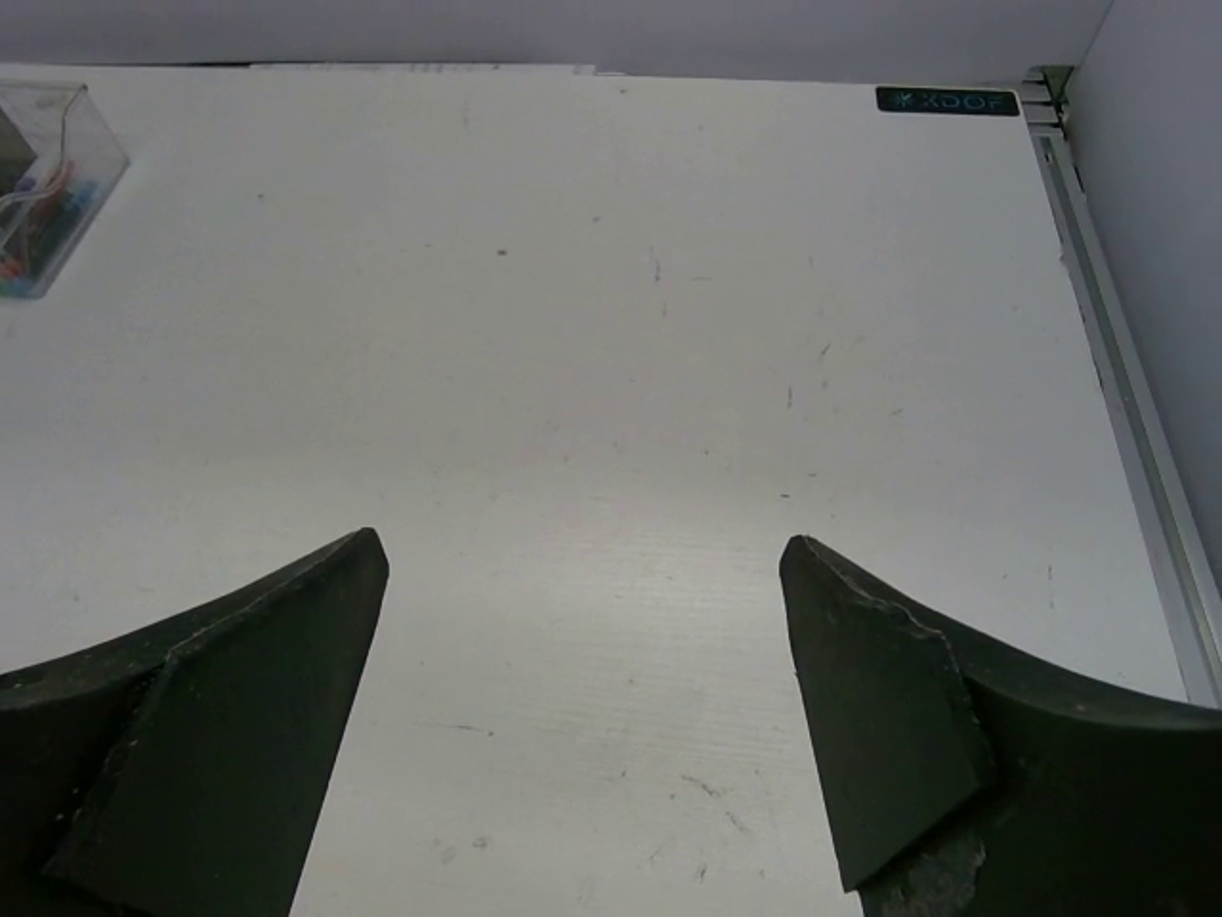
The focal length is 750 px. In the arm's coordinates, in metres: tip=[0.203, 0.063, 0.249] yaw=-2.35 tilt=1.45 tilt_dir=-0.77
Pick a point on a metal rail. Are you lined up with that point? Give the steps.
Metal rail: at (1127, 404)
Going straight down, the gripper lands at: (630, 775)
Error right in the image ≈ 0.304 m
Error up in the image ≈ 0.210 m
Image right, in the arm's axes = (cos(yaw), sin(yaw)) = (cos(-2.35), sin(-2.35)) = (-0.703, -0.711)
Image up, in the arm's axes = (-sin(yaw), cos(yaw)) = (0.711, -0.703)
Move = error right × image right + error up × image up = 0.304 × (-0.703, -0.711) + 0.210 × (0.711, -0.703) = (-0.064, -0.364) m
New position = tip + move = (0.203, 0.063) + (-0.064, -0.364) = (0.139, -0.301) m
Length of the move = √((-0.064)² + (-0.364)²) = 0.370 m
Lined up (within 0.02 m)? 0.370 ≥ 0.02, so no
